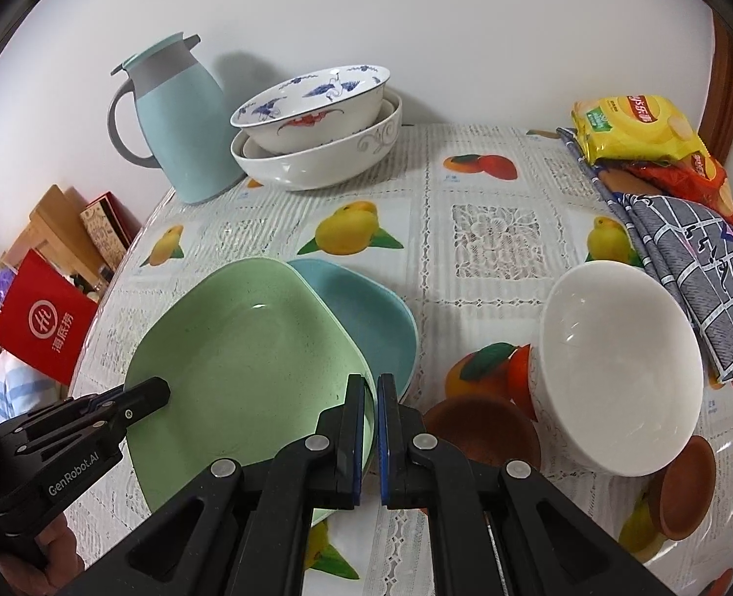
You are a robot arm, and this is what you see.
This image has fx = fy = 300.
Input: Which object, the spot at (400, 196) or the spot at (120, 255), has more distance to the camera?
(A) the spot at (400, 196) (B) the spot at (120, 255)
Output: B
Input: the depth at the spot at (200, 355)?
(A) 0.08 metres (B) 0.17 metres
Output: B
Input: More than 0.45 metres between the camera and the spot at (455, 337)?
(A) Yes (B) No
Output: B
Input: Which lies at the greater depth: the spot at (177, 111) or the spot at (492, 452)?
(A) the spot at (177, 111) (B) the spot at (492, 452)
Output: A
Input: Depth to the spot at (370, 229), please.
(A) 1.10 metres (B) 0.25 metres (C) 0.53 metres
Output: B
